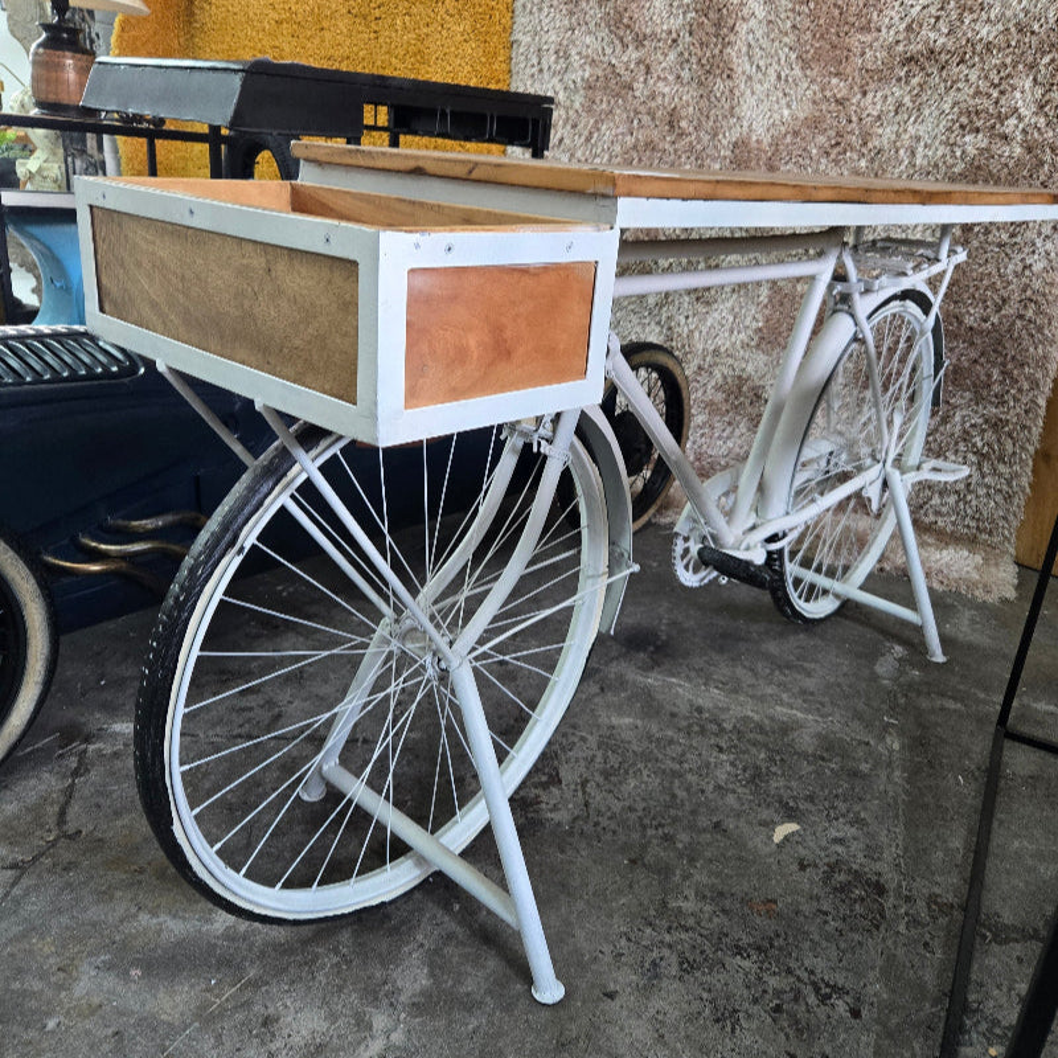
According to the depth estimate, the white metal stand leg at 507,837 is 5.1ft from the camera.
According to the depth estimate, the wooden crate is 3.9ft from the camera.
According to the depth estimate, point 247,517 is 4.6ft from the camera.
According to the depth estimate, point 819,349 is 6.5ft from the camera.
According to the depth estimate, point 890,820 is 6.0ft from the camera.
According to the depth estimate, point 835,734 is 6.6ft from the camera.
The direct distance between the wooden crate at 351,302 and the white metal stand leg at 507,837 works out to 2.1ft.
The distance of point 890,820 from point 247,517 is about 3.0ft.
